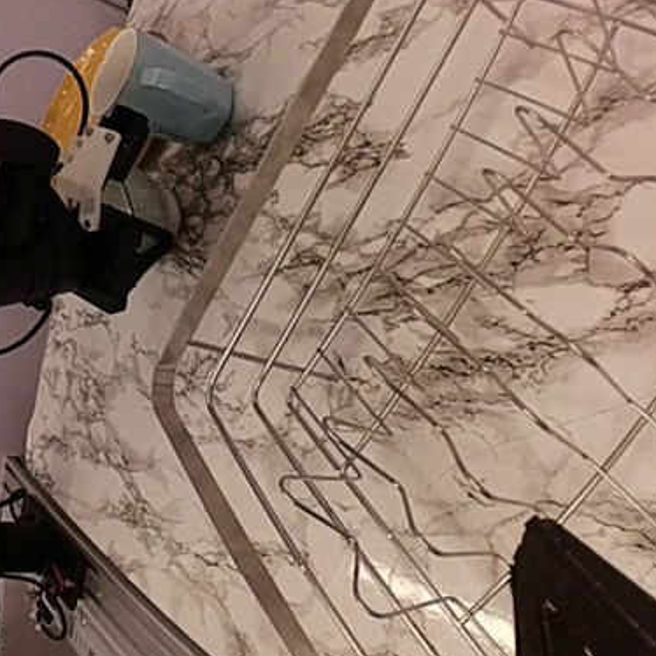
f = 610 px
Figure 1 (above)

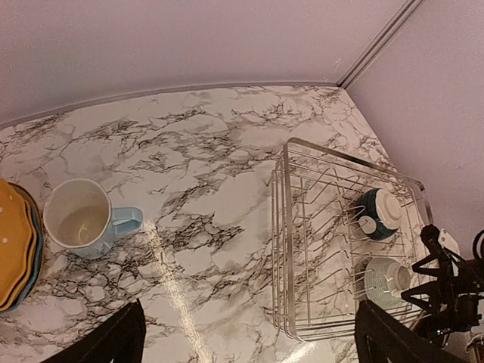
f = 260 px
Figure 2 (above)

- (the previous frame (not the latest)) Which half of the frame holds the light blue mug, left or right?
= left
